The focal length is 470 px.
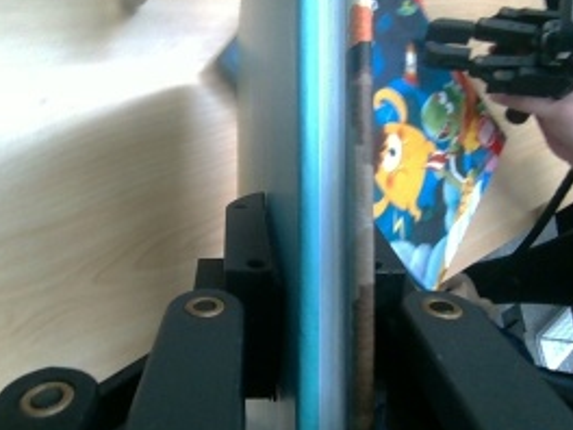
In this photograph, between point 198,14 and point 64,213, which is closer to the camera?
point 64,213

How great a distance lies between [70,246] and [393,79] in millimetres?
318

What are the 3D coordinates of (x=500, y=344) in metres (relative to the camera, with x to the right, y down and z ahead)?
(0.030, 0.018, 0.069)

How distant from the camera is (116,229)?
1.003 ft

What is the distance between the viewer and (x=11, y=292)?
0.876ft

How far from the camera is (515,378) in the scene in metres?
0.061

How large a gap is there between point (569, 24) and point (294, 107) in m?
0.411

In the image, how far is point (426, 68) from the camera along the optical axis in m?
0.475

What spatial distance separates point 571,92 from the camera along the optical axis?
43.8 cm

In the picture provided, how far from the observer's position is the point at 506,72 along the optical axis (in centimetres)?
43.1

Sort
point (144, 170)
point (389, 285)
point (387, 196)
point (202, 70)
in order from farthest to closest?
point (387, 196) → point (202, 70) → point (144, 170) → point (389, 285)

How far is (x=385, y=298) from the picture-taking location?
83 millimetres

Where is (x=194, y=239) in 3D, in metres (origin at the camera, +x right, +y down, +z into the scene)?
(-0.068, 0.018, 0.338)

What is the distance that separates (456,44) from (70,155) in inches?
14.32

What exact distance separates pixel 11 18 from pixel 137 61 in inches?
3.18

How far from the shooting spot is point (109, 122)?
309 mm

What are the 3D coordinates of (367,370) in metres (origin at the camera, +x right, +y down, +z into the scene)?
(0.012, 0.023, 0.071)

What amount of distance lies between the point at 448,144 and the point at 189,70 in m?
0.272

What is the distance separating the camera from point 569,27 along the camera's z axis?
1.304 ft

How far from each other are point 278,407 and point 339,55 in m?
0.061

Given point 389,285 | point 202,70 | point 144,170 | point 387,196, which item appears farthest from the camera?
point 387,196

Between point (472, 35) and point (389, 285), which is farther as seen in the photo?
point (472, 35)
